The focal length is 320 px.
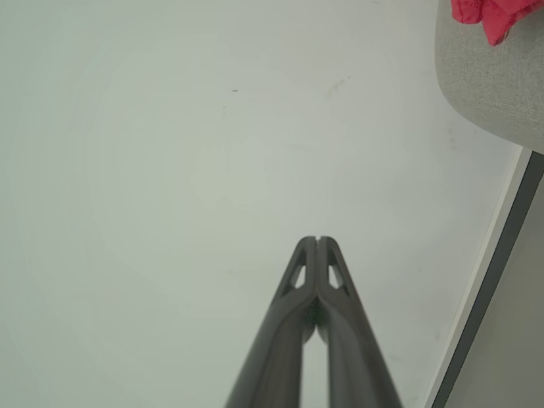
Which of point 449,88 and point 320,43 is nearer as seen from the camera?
point 449,88

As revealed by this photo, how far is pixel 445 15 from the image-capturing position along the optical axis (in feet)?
1.061

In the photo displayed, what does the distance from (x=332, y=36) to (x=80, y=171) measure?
0.499 metres

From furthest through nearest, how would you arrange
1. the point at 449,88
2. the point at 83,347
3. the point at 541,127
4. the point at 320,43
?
the point at 83,347 > the point at 320,43 > the point at 449,88 > the point at 541,127

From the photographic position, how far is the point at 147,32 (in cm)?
53.3

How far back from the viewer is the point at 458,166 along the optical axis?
0.559 m

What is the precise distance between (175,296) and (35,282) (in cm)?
29.5

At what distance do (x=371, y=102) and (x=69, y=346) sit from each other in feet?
2.853

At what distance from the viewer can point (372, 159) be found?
57.0 cm

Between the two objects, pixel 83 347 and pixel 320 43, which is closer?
pixel 320 43

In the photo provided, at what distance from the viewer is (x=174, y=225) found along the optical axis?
657mm

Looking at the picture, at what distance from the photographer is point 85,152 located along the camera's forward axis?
61.7cm

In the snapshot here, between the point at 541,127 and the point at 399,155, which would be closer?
the point at 541,127

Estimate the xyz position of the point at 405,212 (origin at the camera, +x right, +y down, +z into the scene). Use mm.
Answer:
(261, 16, 603)

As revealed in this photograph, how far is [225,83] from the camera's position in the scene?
550 millimetres

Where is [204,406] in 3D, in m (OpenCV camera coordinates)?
(-0.187, 0.549, 0.855)

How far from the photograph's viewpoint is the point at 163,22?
0.525 meters

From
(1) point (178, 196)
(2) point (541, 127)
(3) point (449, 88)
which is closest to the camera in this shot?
(2) point (541, 127)

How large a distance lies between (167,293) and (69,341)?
0.290 m

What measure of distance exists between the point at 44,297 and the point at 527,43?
0.924 m

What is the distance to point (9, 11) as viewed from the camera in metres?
0.540

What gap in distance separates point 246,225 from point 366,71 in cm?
35.4

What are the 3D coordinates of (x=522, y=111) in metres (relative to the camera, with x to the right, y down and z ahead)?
(0.196, -0.074, 0.226)
